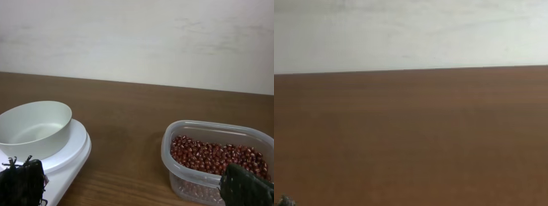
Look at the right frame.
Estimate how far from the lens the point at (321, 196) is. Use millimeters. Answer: 350mm, roughly.
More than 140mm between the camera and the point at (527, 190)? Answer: yep
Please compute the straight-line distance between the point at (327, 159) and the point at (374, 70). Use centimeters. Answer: ~26.2cm
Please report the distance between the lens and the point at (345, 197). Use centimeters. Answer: It's about 34.5cm away.
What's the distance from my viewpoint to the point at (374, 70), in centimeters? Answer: 63.2cm from the camera.
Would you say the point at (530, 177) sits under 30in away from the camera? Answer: yep
